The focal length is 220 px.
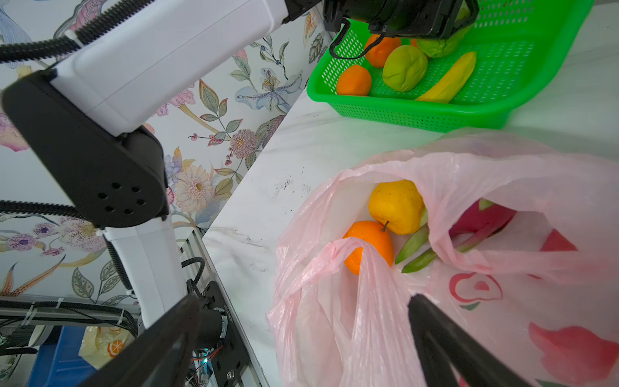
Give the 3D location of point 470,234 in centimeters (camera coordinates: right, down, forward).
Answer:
(19.3, 5.5, 24.6)

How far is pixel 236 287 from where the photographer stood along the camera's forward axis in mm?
461

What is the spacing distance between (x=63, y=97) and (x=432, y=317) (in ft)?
0.78

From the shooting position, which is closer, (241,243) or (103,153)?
(103,153)

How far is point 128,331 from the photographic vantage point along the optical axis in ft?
2.01

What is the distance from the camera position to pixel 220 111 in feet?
1.99

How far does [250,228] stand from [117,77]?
15.87 inches

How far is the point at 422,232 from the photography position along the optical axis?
0.29m

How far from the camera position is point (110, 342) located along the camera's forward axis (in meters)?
0.59

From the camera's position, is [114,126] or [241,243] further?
[241,243]

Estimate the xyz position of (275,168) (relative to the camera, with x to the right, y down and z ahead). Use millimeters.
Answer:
(-68, -36, 568)

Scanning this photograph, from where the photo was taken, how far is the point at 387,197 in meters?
0.29

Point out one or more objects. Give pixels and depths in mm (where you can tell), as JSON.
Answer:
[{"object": "plastic bag", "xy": [502, 187]}, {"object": "counter", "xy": [301, 151], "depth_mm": 540}, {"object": "banana", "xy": [449, 80], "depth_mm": 344}]

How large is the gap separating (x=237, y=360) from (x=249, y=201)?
313mm

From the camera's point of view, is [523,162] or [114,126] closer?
[523,162]

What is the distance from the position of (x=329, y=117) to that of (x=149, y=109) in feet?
1.38

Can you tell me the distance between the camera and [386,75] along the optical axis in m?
0.41

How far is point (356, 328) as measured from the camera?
0.541 feet
